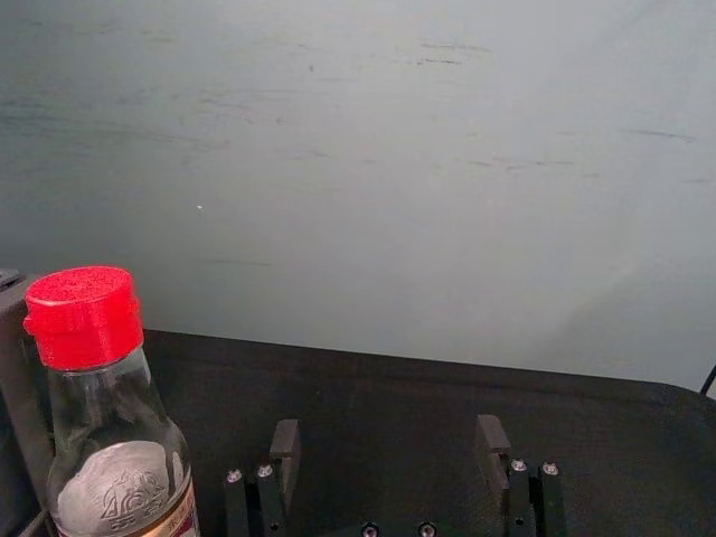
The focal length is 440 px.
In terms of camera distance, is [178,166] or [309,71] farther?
[178,166]

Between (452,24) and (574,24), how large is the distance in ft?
0.485

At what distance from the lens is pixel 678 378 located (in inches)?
28.21

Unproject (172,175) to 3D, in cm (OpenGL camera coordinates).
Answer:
(-28.1, 14.4, -66.9)

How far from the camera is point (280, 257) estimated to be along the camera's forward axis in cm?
70.6

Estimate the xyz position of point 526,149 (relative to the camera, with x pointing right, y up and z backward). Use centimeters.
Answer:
(23.1, 16.4, -59.8)

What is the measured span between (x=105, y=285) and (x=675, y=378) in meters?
0.854

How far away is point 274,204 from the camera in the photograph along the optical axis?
67.0 centimetres

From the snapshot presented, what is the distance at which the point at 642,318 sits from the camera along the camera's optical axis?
67.8 cm

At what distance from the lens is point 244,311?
0.753 metres

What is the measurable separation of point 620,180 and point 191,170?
61.5cm

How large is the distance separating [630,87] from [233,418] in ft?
1.979

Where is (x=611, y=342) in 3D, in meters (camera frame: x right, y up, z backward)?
(0.408, -0.118, -0.702)

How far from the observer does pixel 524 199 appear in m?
0.625

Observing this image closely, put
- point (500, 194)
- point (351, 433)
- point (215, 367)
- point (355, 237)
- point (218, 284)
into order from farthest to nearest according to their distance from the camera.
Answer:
point (218, 284) → point (355, 237) → point (500, 194) → point (215, 367) → point (351, 433)

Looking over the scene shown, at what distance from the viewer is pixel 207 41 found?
59.0 centimetres

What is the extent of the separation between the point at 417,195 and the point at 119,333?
1.778 ft

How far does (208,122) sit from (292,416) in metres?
0.471

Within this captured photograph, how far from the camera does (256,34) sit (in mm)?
580

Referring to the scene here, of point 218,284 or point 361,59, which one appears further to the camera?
point 218,284

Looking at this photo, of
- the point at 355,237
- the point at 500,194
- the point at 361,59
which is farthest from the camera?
the point at 355,237

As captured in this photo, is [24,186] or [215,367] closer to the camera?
[215,367]

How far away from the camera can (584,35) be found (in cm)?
53.9
